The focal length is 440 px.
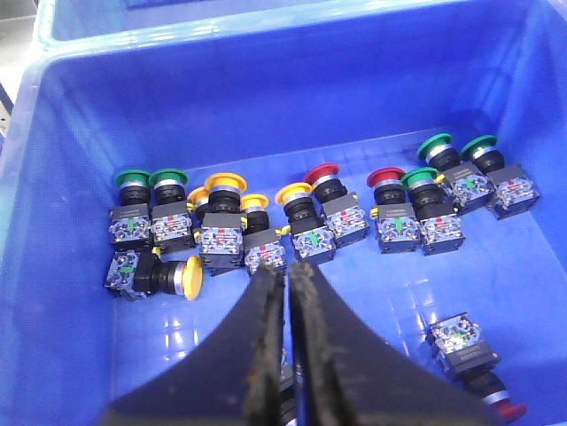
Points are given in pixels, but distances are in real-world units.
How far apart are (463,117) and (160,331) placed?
1.210 ft

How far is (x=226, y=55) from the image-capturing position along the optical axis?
1.155 feet

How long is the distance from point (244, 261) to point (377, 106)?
200 millimetres

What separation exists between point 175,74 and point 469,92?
28.7cm

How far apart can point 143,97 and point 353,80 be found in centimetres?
18.5

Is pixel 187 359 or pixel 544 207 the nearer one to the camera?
pixel 187 359

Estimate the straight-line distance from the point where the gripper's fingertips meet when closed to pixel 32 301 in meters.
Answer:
0.208

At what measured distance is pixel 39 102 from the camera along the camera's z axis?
31.2 centimetres

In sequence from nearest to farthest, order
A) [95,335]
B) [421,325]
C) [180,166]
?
[95,335]
[421,325]
[180,166]

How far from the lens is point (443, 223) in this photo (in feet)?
1.270

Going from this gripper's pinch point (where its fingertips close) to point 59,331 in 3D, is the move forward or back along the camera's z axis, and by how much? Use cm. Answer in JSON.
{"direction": "forward", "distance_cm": 16.8}

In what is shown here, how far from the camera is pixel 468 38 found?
385 millimetres

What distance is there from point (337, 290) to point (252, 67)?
205mm

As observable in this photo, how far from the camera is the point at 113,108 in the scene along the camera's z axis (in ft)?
1.229

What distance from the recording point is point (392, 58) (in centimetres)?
38.6

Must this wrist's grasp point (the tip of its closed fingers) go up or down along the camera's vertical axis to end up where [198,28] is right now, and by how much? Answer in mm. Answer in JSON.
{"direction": "up", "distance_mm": 163}

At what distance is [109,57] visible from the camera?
1.104ft

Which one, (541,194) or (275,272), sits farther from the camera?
(541,194)

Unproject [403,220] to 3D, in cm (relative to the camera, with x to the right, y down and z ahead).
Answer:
(10.7, 2.3, 39.2)

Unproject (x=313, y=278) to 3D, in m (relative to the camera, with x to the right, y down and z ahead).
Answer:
(0.007, 0.019, 0.101)

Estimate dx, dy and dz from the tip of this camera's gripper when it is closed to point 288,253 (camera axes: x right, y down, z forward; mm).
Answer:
(4, 21, 283)

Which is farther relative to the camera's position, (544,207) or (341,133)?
(341,133)

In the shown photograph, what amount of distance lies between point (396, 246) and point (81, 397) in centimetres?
27.0

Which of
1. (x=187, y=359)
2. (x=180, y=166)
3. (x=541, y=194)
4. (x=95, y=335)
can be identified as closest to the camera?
(x=187, y=359)

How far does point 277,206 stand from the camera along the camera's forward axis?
43.6cm

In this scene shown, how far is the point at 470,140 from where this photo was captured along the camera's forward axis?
1.518ft

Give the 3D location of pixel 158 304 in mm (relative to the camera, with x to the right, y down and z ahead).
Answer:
(-109, 95, 381)
